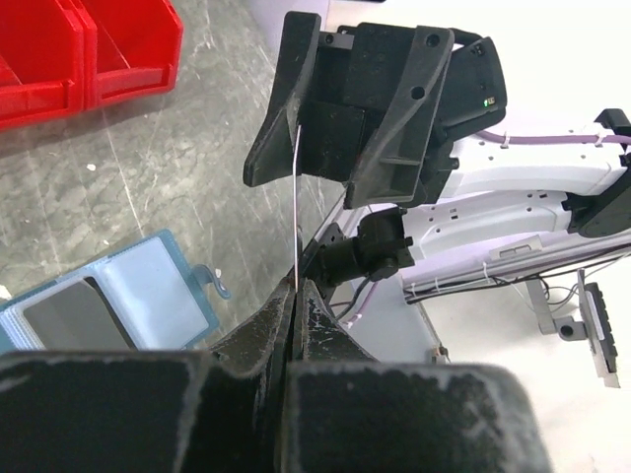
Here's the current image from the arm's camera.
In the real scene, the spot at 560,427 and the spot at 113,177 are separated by 1.32 meters, point to point.
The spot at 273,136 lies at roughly 0.21 meters from the camera.
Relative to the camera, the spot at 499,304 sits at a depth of 0.97 meters.
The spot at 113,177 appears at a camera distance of 0.35 meters.
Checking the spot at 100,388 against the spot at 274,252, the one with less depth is the spot at 100,388.
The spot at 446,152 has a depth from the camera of 0.35 meters.
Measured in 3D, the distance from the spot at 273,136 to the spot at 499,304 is 0.93 meters.
